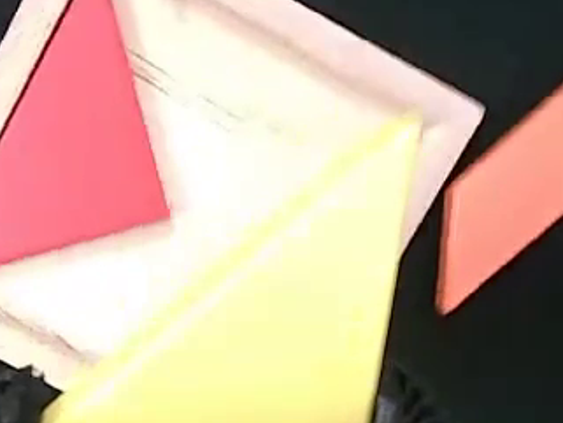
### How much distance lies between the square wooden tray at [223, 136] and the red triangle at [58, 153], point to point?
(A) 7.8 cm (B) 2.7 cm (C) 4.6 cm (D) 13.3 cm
(C)

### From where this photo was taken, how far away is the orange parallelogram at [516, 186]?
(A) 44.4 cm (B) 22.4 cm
(B)

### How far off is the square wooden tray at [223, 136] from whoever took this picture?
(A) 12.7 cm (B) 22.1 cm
(B)

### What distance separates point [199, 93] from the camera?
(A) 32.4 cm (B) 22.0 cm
(B)

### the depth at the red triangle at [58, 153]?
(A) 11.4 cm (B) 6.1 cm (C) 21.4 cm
(C)

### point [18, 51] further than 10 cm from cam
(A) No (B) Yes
(B)

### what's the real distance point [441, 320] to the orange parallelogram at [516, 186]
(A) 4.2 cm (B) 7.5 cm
(A)

